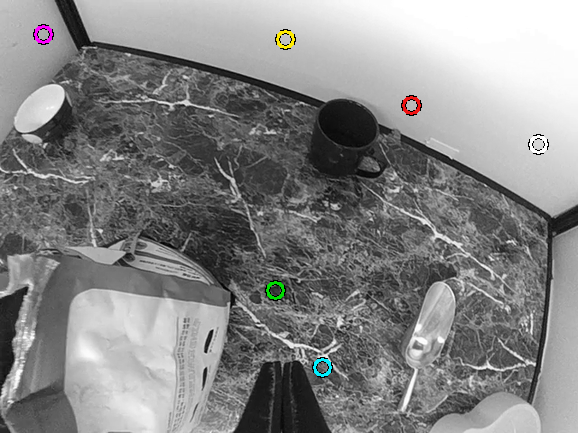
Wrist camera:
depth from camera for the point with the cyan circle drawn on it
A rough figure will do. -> roughly 36 centimetres
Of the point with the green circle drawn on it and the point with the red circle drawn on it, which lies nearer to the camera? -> the point with the green circle drawn on it
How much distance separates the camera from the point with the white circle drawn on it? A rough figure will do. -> roughly 39 centimetres
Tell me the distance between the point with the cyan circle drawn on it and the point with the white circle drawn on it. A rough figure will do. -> roughly 50 centimetres
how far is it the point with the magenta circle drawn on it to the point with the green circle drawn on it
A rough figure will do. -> roughly 72 centimetres
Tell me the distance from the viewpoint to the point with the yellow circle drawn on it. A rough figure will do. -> roughly 45 centimetres
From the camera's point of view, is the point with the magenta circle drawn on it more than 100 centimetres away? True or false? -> false
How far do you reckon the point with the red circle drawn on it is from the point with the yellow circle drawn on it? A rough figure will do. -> roughly 24 centimetres
